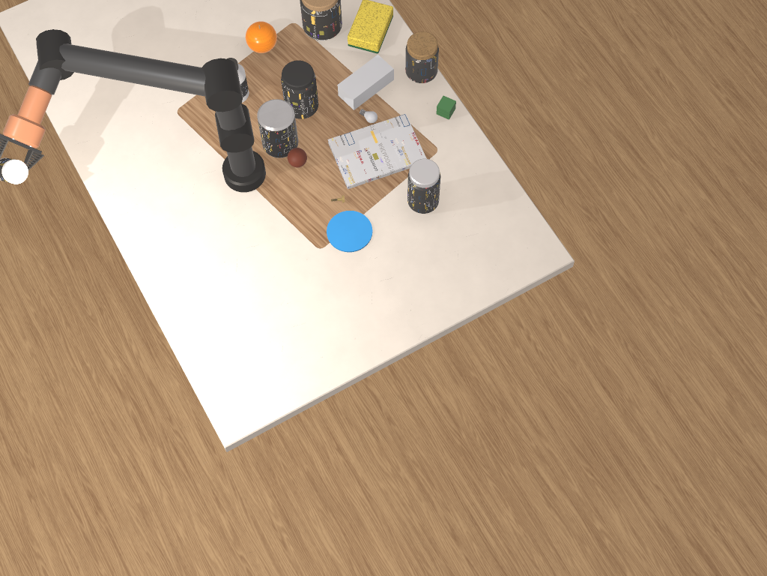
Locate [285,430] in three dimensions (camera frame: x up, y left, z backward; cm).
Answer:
(-37.0, 25.6, -314.0)

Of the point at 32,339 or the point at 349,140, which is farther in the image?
the point at 32,339

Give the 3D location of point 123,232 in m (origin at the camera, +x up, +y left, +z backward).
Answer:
(0.111, 0.515, -2.392)

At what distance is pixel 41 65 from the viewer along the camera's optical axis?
2231 millimetres

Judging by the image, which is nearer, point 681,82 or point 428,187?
point 428,187

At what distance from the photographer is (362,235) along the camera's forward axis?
238.0 centimetres

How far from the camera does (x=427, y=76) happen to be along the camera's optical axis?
2.506 m

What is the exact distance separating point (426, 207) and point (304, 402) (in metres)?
0.457

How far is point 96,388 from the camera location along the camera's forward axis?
3194 mm

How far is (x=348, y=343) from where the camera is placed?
228.7 centimetres

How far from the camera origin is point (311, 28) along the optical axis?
2545mm

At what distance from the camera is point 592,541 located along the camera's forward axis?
301.1 centimetres

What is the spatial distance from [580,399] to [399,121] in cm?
105.4

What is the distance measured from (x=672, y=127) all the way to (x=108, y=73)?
1877mm

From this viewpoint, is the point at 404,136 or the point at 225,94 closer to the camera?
the point at 225,94

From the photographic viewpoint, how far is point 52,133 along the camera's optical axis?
3527 mm

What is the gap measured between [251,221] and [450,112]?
1.534 feet
